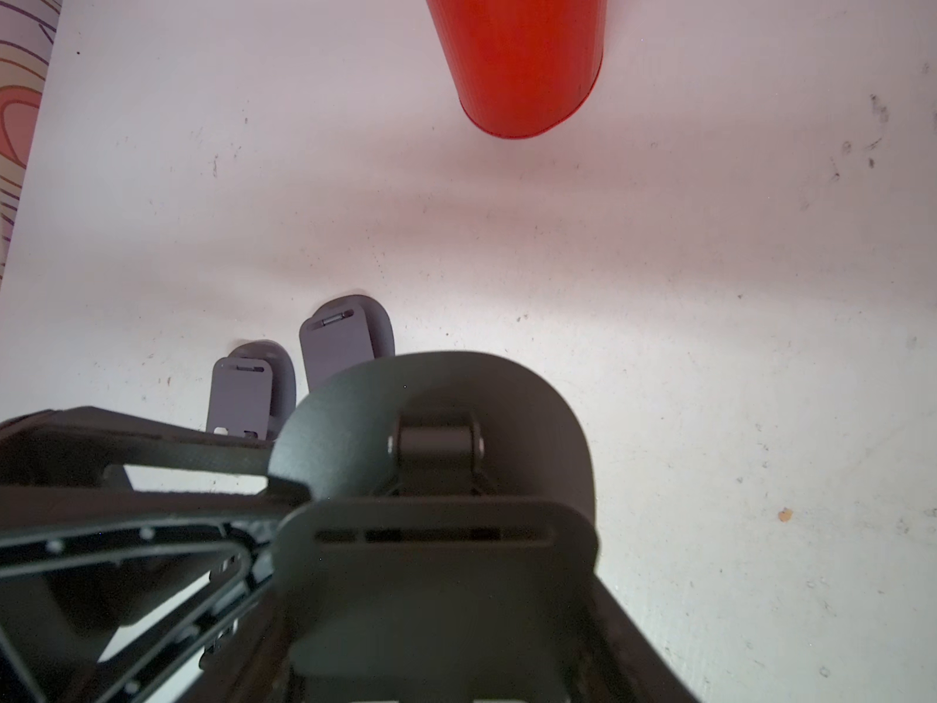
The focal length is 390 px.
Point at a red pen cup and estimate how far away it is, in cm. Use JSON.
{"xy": [524, 50], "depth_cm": 22.7}
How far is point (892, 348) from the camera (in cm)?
22.0
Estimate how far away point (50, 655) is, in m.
0.095
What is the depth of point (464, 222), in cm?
30.5
